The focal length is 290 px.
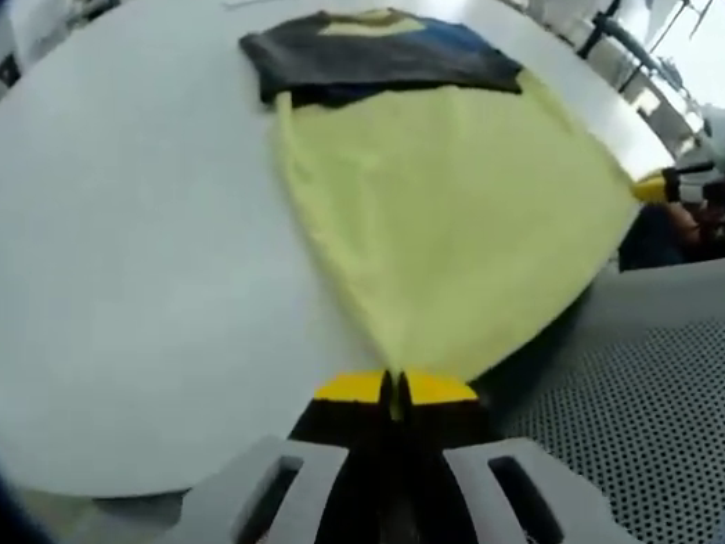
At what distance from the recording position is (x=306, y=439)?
0.07 m

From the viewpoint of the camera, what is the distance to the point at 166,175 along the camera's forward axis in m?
0.17

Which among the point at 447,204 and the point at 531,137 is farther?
the point at 531,137

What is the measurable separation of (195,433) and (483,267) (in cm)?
18.3

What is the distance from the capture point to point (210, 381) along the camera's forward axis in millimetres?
128

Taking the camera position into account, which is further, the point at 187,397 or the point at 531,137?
the point at 531,137

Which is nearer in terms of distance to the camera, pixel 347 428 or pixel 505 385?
pixel 347 428

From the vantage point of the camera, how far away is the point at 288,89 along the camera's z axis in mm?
195

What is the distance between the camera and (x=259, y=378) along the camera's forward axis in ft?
0.43

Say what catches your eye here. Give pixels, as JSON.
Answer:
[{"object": "white round table", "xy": [116, 240]}, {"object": "grey mesh chair", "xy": [685, 377]}]

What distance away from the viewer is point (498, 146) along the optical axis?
21.1 centimetres

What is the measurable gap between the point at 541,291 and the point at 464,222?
0.07 meters

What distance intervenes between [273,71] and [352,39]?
0.12 metres

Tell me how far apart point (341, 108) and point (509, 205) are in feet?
0.48

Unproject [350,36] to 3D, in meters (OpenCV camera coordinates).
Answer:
(-0.021, -0.260, 0.251)

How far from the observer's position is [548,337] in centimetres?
16.1

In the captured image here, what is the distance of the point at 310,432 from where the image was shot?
0.07m

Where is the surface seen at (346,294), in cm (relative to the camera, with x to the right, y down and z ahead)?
(-0.8, 1.1, 15.2)
